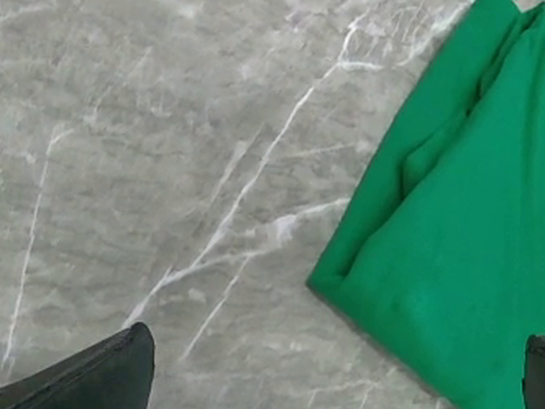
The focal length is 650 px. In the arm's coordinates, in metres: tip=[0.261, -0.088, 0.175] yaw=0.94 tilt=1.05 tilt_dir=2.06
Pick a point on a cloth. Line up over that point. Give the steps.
Cloth: at (493, 217)
Where the gripper would land: (123, 312)
Gap right in the image: about 0.205 m
Gap up in the image: about 0.053 m
Image right, in the arm's axes = (cos(yaw), sin(yaw)) = (cos(0.94), sin(0.94)) = (0.590, 0.808)
Image up, in the arm's axes = (-sin(yaw), cos(yaw)) = (-0.808, 0.590)
Move = gap right * image right + gap up * image up = 0.205 * (0.590, 0.808) + 0.053 * (-0.808, 0.590) = (0.078, 0.197) m
Target = tip + move = (0.261, -0.088) + (0.078, 0.197) = (0.339, 0.109) m
Distance to move = sqrt(0.078^2 + 0.197^2) = 0.212 m
Lined up to begin with (within 0.02 m)? 0.212 >= 0.02, so no
